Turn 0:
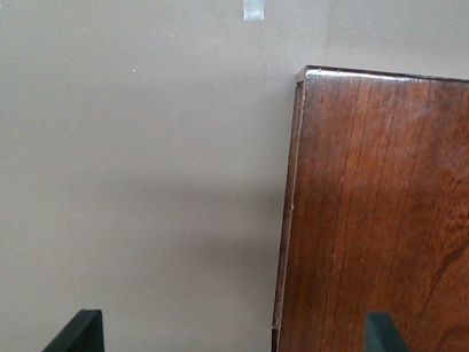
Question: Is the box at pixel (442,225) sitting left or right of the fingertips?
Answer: right

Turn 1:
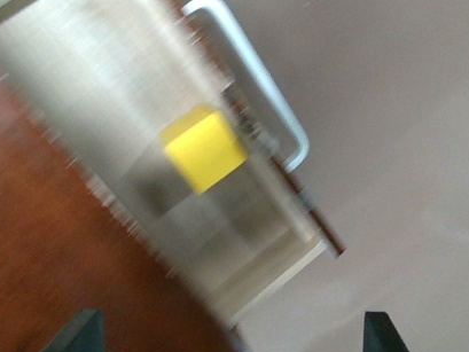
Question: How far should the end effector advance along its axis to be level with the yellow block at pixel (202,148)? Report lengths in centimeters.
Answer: 19.8 cm

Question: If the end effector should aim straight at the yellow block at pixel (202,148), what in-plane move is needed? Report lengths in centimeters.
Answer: 3.7 cm to the left / 5.5 cm up

